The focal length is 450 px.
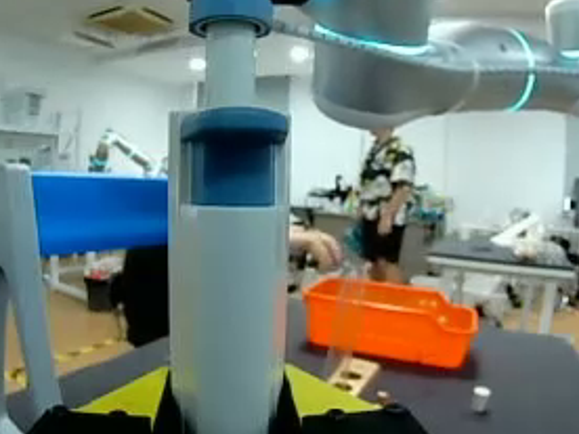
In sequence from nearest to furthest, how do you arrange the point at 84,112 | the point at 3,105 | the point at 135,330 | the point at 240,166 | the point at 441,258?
the point at 240,166 < the point at 135,330 < the point at 441,258 < the point at 3,105 < the point at 84,112

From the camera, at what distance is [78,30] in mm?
4120

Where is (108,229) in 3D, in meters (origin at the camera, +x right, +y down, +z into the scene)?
(-0.154, 0.012, 0.358)

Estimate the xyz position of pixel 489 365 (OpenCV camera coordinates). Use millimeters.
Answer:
(339, 244, 659)

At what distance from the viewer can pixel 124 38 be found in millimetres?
4502

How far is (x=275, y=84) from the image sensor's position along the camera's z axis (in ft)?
19.888

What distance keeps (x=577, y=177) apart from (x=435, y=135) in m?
1.931

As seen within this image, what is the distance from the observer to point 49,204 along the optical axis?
0.310 m

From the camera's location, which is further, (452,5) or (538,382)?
(452,5)

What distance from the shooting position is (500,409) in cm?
50.5

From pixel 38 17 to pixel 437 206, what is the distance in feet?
14.522

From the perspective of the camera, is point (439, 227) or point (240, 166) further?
point (439, 227)

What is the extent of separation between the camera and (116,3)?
3.513m

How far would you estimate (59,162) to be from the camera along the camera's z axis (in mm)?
4669

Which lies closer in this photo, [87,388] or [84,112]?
[87,388]

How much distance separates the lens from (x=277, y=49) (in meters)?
4.854

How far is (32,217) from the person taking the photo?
0.948 feet

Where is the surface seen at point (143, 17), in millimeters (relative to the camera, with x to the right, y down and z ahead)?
(-1379, -1964, 3883)

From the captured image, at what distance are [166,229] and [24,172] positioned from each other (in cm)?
15.8

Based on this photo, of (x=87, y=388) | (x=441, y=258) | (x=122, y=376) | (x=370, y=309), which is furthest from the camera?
(x=441, y=258)

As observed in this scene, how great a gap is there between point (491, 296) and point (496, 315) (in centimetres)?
25.0

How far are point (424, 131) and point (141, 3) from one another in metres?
3.554

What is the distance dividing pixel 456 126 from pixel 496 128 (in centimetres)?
51.0
